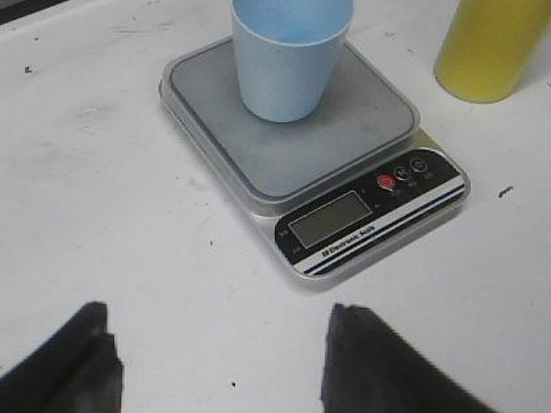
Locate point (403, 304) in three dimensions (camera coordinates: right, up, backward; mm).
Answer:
(80, -62, -417)

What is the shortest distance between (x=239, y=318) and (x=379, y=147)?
0.150 meters

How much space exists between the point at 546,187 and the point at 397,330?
6.52 inches

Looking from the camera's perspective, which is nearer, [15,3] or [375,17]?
[15,3]

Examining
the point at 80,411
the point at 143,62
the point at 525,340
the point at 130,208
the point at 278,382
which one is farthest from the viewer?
the point at 143,62

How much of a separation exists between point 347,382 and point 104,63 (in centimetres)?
45.3

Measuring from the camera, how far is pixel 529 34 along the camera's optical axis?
46.7cm

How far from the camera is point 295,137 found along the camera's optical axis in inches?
17.26

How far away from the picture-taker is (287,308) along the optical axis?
40.8 centimetres

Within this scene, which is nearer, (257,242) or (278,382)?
(278,382)

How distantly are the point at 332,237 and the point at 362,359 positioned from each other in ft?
1.027

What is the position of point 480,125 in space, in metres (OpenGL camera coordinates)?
(0.157, 0.062, -0.510)

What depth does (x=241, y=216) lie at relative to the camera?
443 millimetres

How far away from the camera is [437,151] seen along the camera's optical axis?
46.3 centimetres

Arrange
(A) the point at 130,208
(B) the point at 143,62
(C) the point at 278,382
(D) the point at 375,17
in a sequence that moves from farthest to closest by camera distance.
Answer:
1. (D) the point at 375,17
2. (B) the point at 143,62
3. (A) the point at 130,208
4. (C) the point at 278,382

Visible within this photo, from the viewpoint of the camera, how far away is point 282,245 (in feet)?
1.342

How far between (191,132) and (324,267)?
0.135 meters

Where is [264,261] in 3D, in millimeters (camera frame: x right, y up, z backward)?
(-7, -36, -425)

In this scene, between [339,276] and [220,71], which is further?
[220,71]

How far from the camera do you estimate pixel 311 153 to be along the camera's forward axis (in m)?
0.433

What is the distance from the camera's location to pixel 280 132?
17.29 inches

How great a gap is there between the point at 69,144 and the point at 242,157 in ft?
0.445

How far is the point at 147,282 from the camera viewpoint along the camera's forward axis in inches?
16.11
